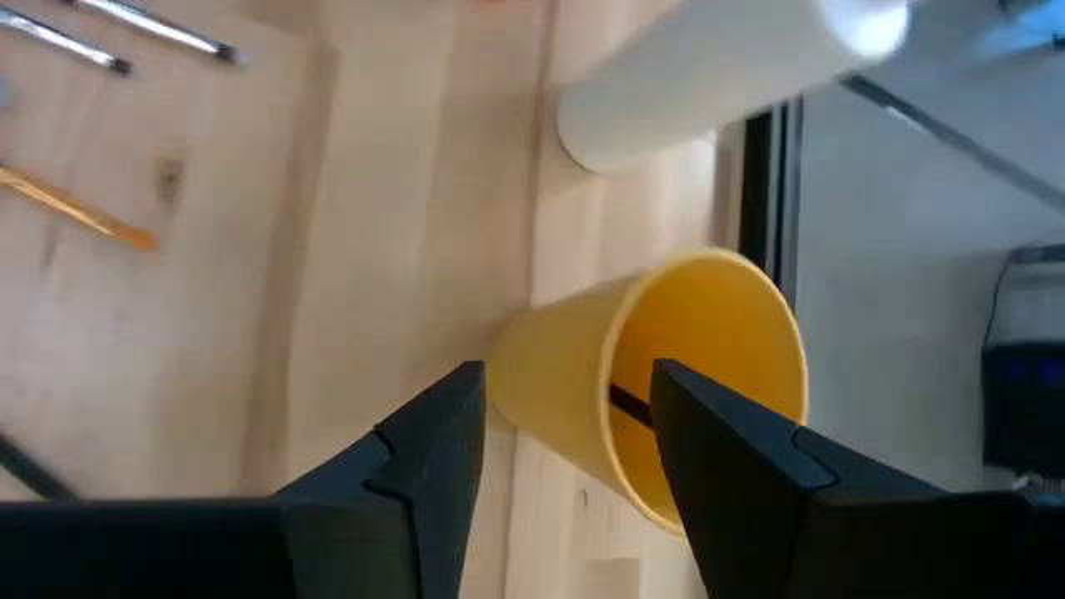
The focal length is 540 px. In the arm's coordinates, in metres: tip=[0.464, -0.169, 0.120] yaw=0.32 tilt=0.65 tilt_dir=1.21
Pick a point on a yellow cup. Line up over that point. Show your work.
Yellow cup: at (563, 370)
Going straight down, the gripper lands at: (421, 376)
Error right in the picture: about 0.023 m
Error up in the picture: about 0.003 m
Picture right, in the arm's axes = (cos(yaw), sin(yaw)) = (cos(0.32), sin(0.32)) = (0.949, 0.315)
Picture up, in the arm's axes = (-sin(yaw), cos(yaw)) = (-0.315, 0.949)
Move = error right * picture right + error up * picture up = 0.023 * (0.949, 0.315) + 0.003 * (-0.315, 0.949) = (0.021, 0.010) m
Goal = tip + move = (0.464, -0.169) + (0.021, 0.010) = (0.485, -0.159) m
Length of the move = sqrt(0.021^2 + 0.010^2) = 0.023 m
Lined up before moving (within 0.02 m)? 0.023 >= 0.02, so no
